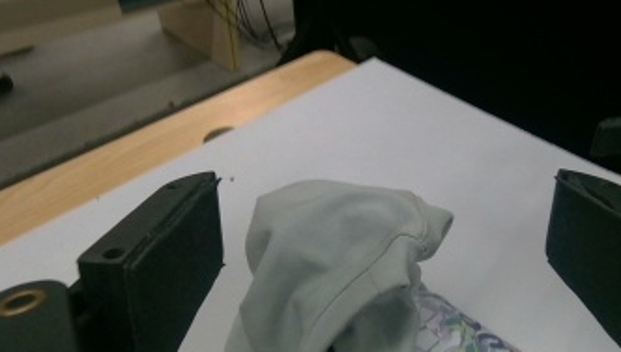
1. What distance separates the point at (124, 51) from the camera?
1.814 meters
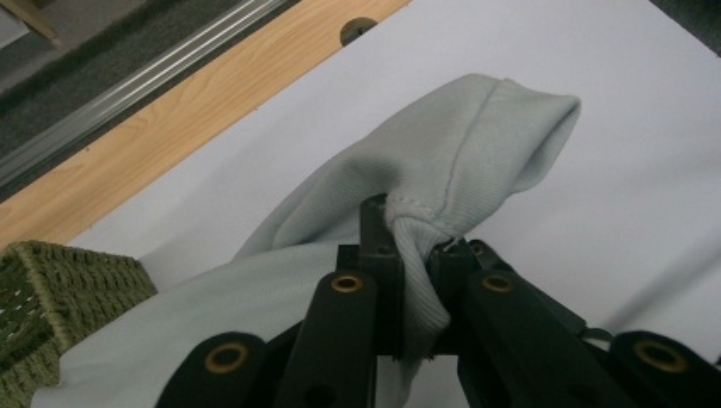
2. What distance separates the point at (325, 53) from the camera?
0.418 meters
